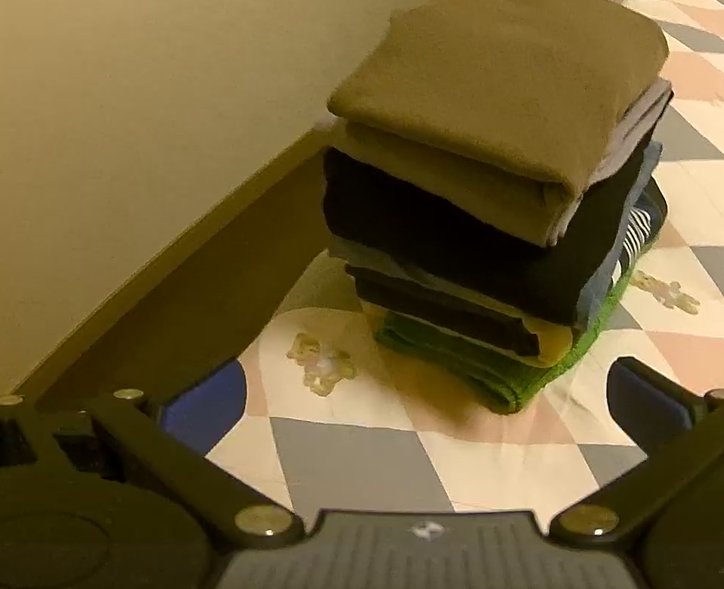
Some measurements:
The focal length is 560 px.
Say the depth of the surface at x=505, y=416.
about 464mm
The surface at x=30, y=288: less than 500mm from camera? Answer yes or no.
no
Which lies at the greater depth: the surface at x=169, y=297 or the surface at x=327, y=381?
the surface at x=169, y=297
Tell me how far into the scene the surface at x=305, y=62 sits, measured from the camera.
about 1474mm
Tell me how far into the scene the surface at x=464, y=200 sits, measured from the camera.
about 353mm
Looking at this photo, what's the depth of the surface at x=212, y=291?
about 1432mm
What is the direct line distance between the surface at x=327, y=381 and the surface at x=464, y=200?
about 238mm
